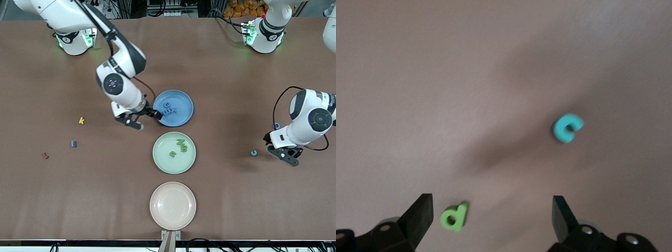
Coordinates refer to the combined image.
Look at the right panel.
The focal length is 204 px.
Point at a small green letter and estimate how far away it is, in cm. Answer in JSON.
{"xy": [455, 215], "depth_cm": 21.4}
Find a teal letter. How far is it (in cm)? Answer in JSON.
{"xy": [568, 128], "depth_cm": 19.9}
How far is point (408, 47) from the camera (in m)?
0.197
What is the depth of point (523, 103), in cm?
19.9
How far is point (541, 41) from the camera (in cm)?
18.9
